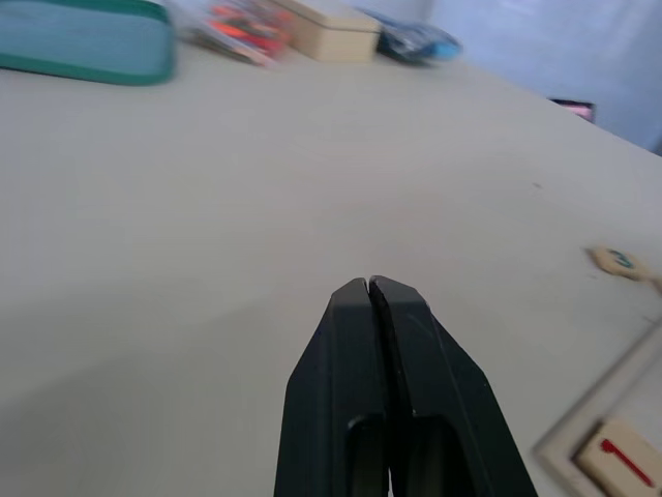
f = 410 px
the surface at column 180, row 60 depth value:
387 mm.
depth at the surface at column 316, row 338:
72 mm.
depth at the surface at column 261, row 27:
479 mm.
